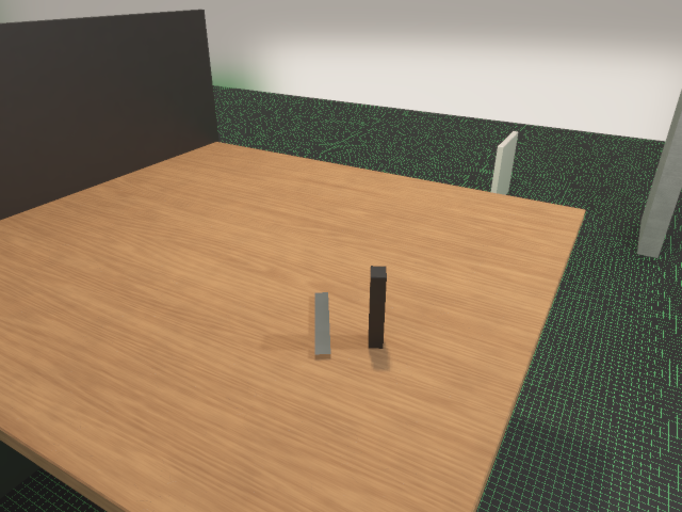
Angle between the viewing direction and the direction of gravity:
61 degrees
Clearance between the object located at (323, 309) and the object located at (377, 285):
6 centimeters
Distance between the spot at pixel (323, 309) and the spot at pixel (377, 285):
16 centimeters
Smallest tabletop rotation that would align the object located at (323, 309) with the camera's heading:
3 degrees
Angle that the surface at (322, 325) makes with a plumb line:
90 degrees
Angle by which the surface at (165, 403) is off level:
0 degrees
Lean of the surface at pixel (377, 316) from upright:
0 degrees
